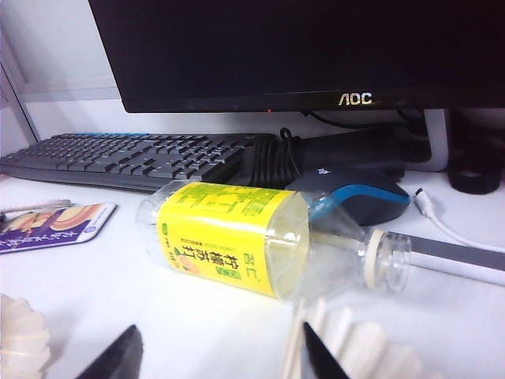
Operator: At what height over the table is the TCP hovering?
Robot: I'd estimate 89 mm.
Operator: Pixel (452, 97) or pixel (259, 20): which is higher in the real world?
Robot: Pixel (259, 20) is higher.
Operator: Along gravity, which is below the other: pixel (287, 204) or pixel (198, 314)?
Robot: It's pixel (198, 314).
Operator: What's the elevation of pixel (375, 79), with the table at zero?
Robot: Its height is 103 mm.
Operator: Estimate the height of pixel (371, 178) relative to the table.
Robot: Its height is 36 mm.
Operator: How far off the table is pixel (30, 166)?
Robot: It's 22 mm up.
